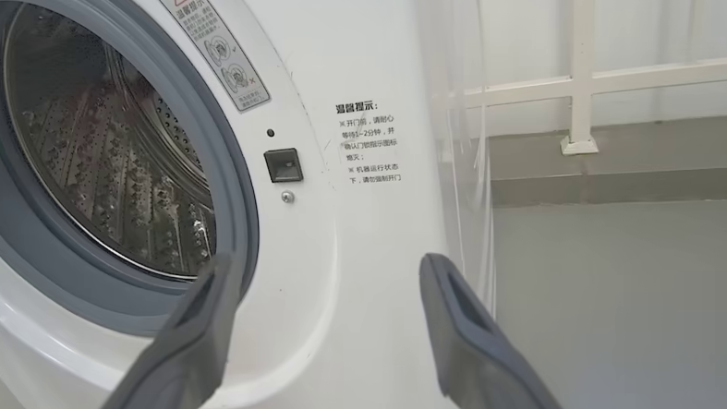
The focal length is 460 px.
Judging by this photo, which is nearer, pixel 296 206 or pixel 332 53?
pixel 332 53

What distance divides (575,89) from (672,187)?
247 millimetres

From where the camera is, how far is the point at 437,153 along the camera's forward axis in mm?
220

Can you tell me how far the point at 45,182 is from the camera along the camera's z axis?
1.440 ft

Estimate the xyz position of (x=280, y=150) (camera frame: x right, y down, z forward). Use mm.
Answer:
(-47, -31, 256)

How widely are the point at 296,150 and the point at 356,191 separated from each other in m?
0.045

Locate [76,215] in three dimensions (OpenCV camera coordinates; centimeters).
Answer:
(-31.1, 1.3, 45.9)

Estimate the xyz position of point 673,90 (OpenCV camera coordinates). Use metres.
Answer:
(0.625, -0.230, 0.956)

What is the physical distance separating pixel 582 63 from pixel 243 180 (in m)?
0.799

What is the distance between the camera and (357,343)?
295 millimetres

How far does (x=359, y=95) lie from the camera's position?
211 mm

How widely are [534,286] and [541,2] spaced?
51.5 cm

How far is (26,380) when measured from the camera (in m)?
0.480

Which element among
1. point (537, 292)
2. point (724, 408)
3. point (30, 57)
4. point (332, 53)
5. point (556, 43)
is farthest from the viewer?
point (556, 43)

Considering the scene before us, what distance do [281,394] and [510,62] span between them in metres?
0.794

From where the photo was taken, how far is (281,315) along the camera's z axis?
1.071 ft

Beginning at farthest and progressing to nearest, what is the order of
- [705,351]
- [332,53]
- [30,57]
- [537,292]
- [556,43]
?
[556,43] → [537,292] → [705,351] → [30,57] → [332,53]

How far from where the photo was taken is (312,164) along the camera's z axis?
0.838 ft

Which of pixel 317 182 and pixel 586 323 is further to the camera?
pixel 586 323

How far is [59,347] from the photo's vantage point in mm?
437

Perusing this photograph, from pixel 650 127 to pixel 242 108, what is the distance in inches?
39.89

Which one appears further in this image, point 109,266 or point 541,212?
point 541,212

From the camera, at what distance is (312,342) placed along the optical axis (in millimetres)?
311
